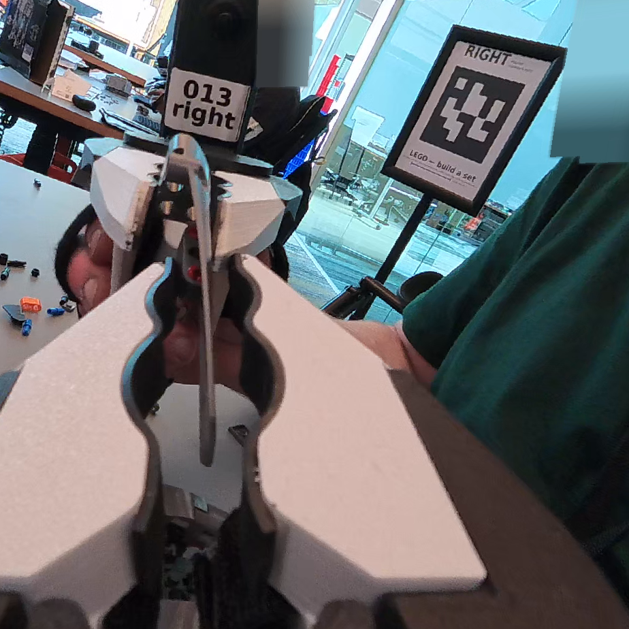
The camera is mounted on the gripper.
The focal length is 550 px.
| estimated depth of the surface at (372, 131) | 430.4 centimetres. |
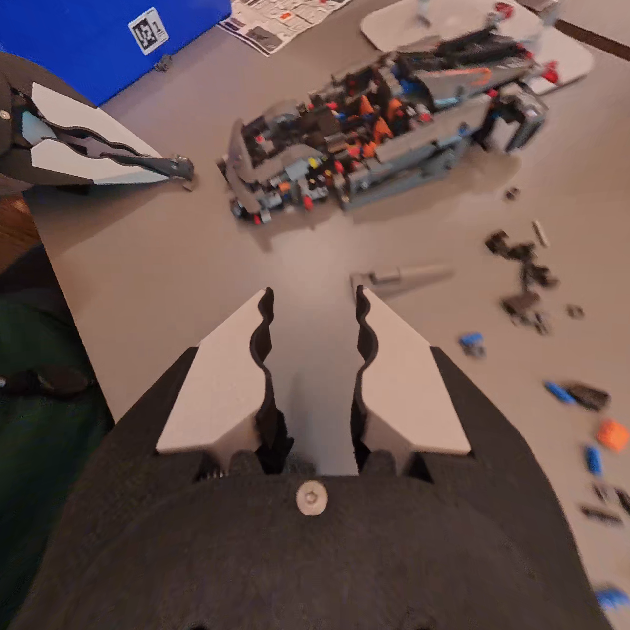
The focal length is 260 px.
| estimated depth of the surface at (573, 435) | 16.6 centimetres. |
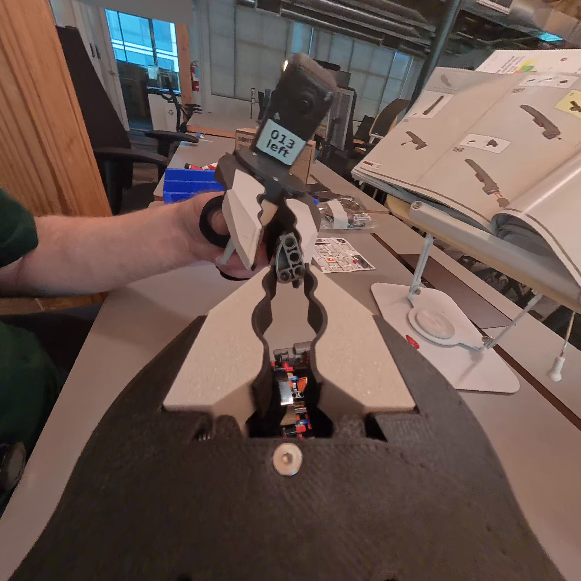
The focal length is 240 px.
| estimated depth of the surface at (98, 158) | 76.9 centimetres. |
